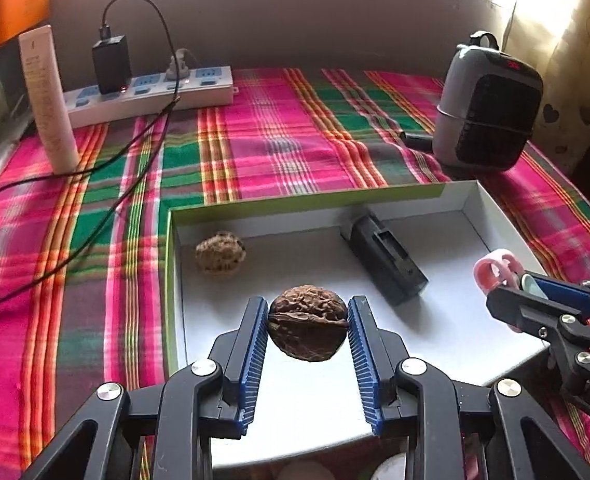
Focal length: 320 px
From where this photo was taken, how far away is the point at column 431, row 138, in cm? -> Approx. 32 centimeters
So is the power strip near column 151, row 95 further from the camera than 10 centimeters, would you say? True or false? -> True
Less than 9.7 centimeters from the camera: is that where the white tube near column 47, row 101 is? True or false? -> False
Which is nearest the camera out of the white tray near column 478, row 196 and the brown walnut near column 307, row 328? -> The brown walnut
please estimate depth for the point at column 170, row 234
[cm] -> Approx. 18 centimeters
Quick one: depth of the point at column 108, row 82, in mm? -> Approx. 306 millimeters
